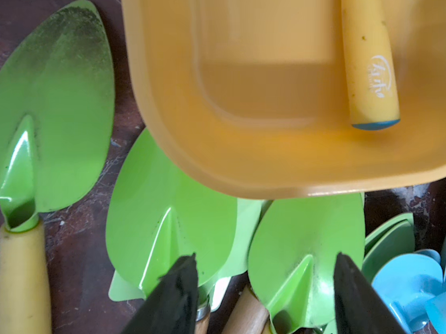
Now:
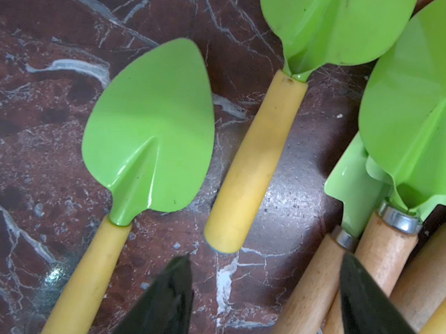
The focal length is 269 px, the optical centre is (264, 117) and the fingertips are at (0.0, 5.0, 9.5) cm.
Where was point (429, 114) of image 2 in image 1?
[158, 224]
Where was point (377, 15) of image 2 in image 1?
[73, 160]
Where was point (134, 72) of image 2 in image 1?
out of view
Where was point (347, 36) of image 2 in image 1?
[48, 185]
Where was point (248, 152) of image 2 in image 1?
[0, 305]
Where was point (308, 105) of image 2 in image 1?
[81, 222]
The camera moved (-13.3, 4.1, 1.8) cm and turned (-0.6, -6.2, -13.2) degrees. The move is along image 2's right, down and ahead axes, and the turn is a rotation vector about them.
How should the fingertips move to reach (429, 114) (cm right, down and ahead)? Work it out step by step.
Match in image 1: (158, 224)
Lens distortion: small
With the camera's turn undone = (158, 224) rotated by (0.6, 6.2, 13.2) degrees = (170, 194)
Shift in x = 170 - 429 = -259 px
Pixels from centre = 170 - 264 = -94 px
Depth = (focal length * move right - pixels from centre * move ahead) / shift = (269 * (-13.3) - (-94) * 1.8) / (-259) = (-3577.7 - (-169.2)) / (-259) = -3408.5 / (-259) = 13.2 cm
Right of the camera = (x - centre x) * depth / focal length = (429 - 264) * 13.2 / 269 = 8.1 cm
Down from the camera = (y - centre y) * depth / focal length = (114 - 117) * 13.2 / 269 = -0.1 cm
Offset = (right, down, depth) - fingertips = (8.1, -0.1, 13.2) - (0.0, 5.0, 9.5) = (8.1, -5.1, 3.7) cm
If I closed now, would that point be between the fingertips? no
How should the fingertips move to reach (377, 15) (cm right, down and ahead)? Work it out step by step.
Match in image 1: (73, 160)
Lens distortion: small
With the camera's turn undone = (73, 160) rotated by (0.6, 6.2, 13.2) degrees = (110, 116)
Shift in x = 110 - 377 = -267 px
Pixels from centre = 110 - 264 = -154 px
Depth = (focal length * move right - pixels from centre * move ahead) / shift = (269 * (-13.3) - (-154) * 1.8) / (-267) = (-3577.7 - (-277.2)) / (-267) = -3300.5 / (-267) = 12.4 cm
Right of the camera ≈ 5.2 cm
Down from the camera ≈ -4.4 cm
Offset = (right, down, depth) - fingertips = (5.2, -4.4, 12.4) - (0.0, 5.0, 9.5) = (5.2, -9.4, 2.9) cm
If I closed now, would that point be between the fingertips? no
